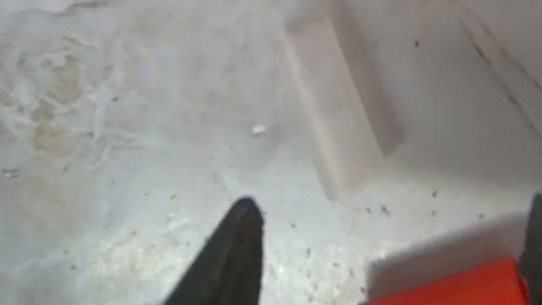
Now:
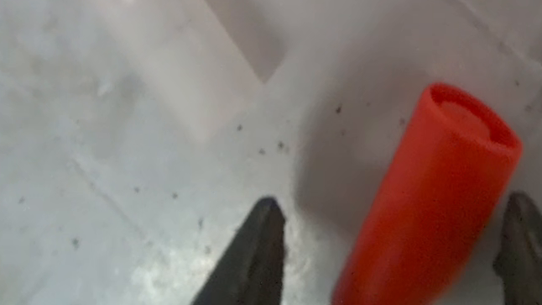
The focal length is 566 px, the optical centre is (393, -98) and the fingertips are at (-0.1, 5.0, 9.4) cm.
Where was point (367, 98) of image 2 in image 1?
[458, 191]
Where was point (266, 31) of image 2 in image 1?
[392, 119]
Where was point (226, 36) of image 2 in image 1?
[365, 117]
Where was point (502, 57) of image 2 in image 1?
out of view
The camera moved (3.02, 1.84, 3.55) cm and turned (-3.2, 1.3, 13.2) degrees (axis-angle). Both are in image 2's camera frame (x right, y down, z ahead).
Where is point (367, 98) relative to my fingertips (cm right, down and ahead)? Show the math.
Same point in image 1: (458, 191)
Lens distortion: small
With the camera's turn undone = (458, 191) rotated by (3.2, -1.3, -13.2) degrees = (502, 131)
Shift in x = 502 - 367 = 135 px
Pixels from centre = 502 - 393 = 109 px
Depth = (focal length * move right - pixels from centre * move ahead) / shift = (566 * 3.02 - 109 * 3.55) / 135 = (1709.32 - 386.95) / 135 = 1322.37 / 135 = 9.8 cm
Right of the camera ≈ -0.4 cm
Down from the camera ≈ 3.2 cm
Offset = (right, down, depth) - fingertips = (-0.4, 3.2, 9.8) - (-0.1, 5.0, 9.4) = (-0.3, -1.8, 0.4) cm
Is that point where the fingertips would close? maybe
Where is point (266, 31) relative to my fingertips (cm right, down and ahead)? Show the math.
Same point in image 1: (392, 119)
Lens distortion: small
With the camera's turn undone = (392, 119) rotated by (3.2, -1.3, -13.2) degrees = (424, 80)
Shift in x = 424 - 266 = 158 px
Pixels from centre = 424 - 393 = 31 px
Depth = (focal length * move right - pixels from centre * move ahead) / shift = (566 * 3.02 - 31 * 3.55) / 158 = (1709.32 - 110.05) / 158 = 1599.27 / 158 = 10.1 cm
Right of the camera ≈ -2.3 cm
Down from the camera ≈ 2.1 cm
Offset = (right, down, depth) - fingertips = (-2.3, 2.1, 10.1) - (-0.1, 5.0, 9.4) = (-2.2, -2.9, 0.7) cm
Is that point where the fingertips would close? no
